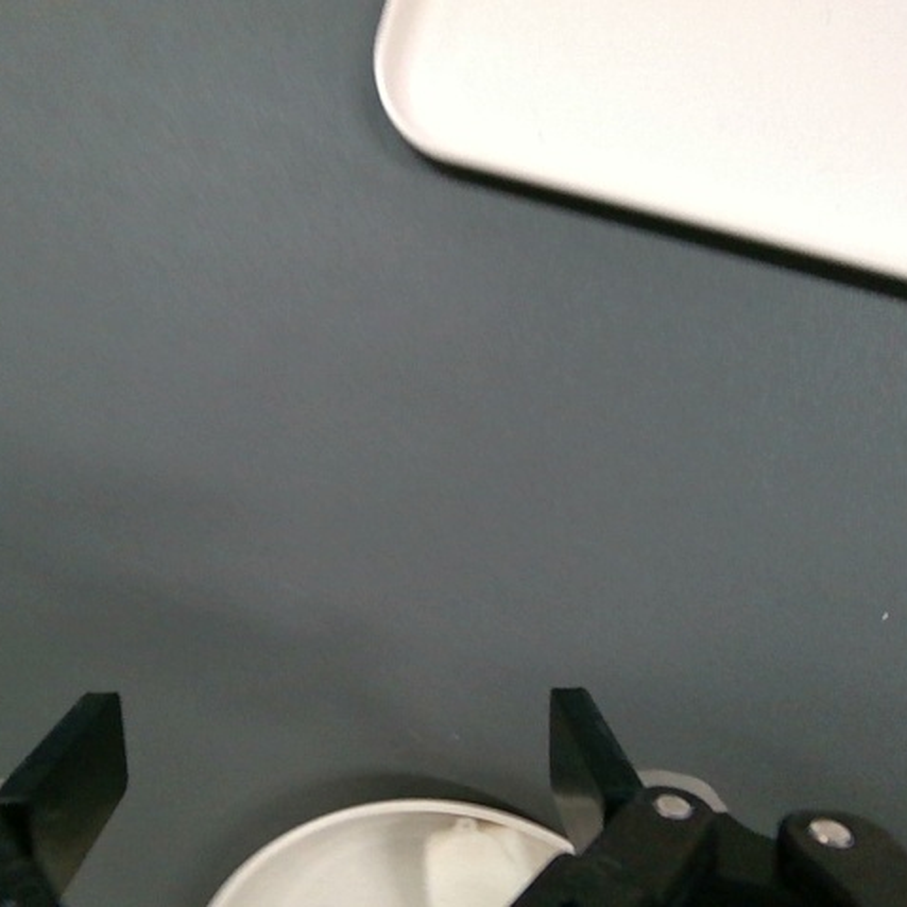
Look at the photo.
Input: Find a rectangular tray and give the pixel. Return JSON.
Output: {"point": [720, 112]}
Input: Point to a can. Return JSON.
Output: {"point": null}
